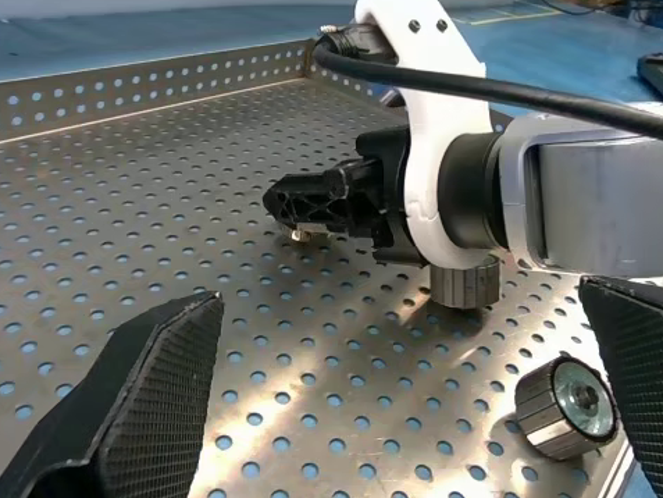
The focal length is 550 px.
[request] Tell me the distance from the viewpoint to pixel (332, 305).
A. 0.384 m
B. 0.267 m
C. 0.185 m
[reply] B
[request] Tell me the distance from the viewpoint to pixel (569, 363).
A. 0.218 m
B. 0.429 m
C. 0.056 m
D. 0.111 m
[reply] A
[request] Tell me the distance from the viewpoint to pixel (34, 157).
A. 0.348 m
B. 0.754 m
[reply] A
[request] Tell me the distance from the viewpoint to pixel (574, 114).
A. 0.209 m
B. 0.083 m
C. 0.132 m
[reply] C
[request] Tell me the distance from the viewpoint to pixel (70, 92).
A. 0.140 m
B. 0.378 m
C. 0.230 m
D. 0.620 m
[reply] B
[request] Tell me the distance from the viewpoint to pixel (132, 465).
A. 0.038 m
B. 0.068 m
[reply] B
